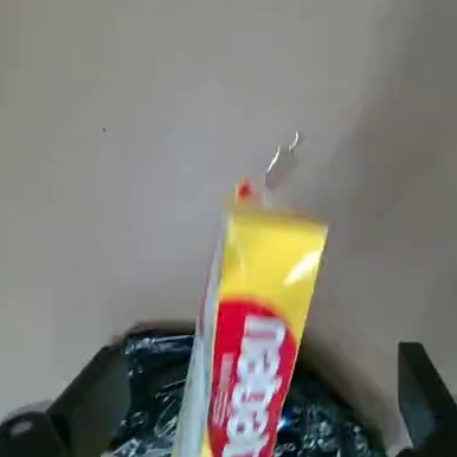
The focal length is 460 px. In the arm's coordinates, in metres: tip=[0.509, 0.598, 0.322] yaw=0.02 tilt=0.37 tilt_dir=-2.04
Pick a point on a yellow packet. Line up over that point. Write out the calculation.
Yellow packet: pixel (268, 255)
Spot straight below the gripper: (266, 346)
Offset right in the picture ≈ 0.003 m
Offset up in the picture ≈ 0.040 m
Picture right, in the arm's axes = (cos(yaw), sin(yaw)) = (cos(0.02), sin(0.02)) = (1.000, 0.020)
Picture up, in the arm's axes = (-sin(yaw), cos(yaw)) = (-0.020, 1.000)
Move = offset right × picture right + offset up × picture up = 0.003 × (1.000, 0.020) + 0.040 × (-0.020, 1.000) = (0.002, 0.040) m
New position = tip + move = (0.509, 0.598) + (0.002, 0.040) = (0.511, 0.638) m
Length of the move = √(0.002² + 0.040²) = 0.040 m
Lined up already (within 0.02 m)? 0.040 ≥ 0.02, so no
